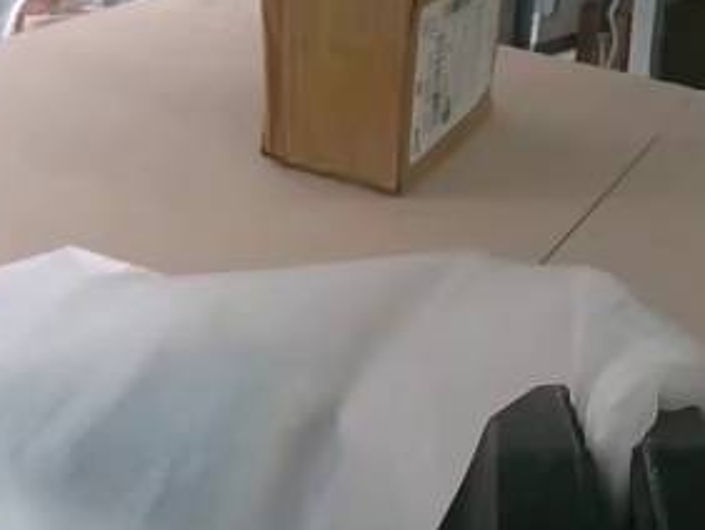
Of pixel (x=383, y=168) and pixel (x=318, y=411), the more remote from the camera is pixel (x=383, y=168).
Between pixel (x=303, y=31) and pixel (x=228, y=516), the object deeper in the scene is pixel (x=303, y=31).
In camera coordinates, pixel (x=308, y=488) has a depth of eleven centimetres.
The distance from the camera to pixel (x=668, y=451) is seven centimetres.
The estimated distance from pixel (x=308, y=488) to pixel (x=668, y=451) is five centimetres.
